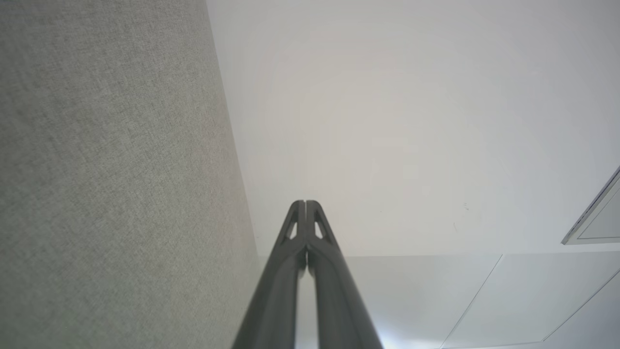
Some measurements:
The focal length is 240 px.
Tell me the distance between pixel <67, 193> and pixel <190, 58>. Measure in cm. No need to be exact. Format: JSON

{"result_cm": 17}

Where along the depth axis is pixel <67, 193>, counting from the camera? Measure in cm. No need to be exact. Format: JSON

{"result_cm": 12}

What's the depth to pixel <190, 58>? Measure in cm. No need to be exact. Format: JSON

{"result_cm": 24}

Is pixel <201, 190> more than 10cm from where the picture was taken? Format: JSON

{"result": true}

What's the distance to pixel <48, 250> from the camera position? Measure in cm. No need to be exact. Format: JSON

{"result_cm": 10}

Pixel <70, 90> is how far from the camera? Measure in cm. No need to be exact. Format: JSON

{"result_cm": 12}

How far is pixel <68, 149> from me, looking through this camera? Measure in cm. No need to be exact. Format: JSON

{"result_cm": 12}

